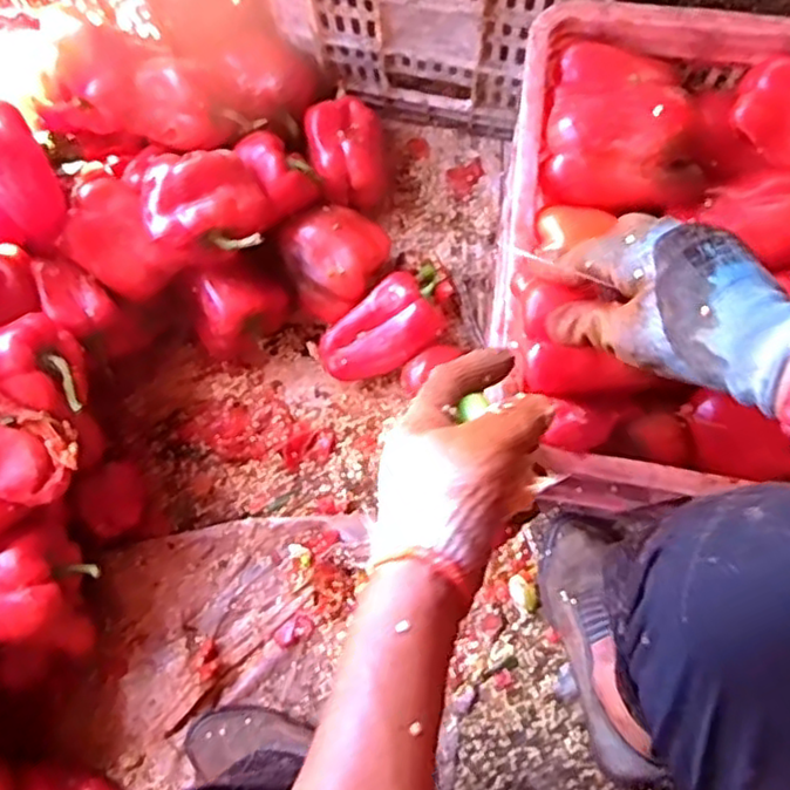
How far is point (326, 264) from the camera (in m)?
0.760
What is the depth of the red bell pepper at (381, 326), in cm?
79.0
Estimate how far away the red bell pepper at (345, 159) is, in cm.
83.1
